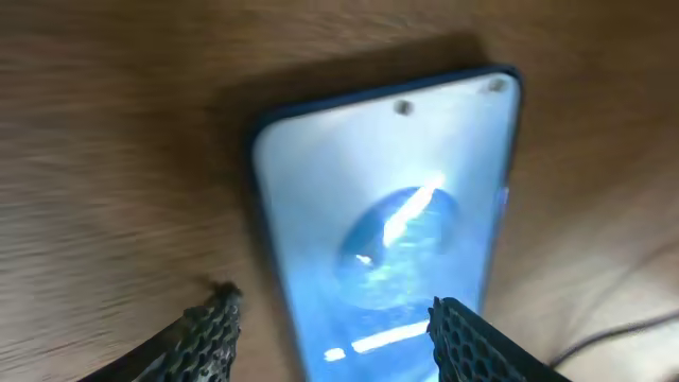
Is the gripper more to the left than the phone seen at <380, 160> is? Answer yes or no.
Yes.
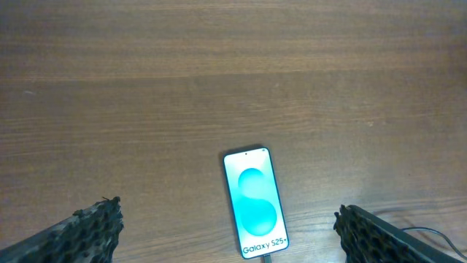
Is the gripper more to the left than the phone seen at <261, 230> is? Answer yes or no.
Yes.
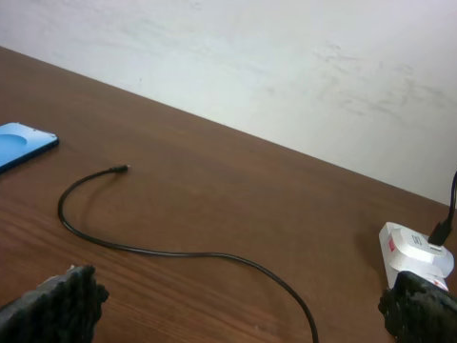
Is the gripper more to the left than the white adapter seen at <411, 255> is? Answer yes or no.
Yes.
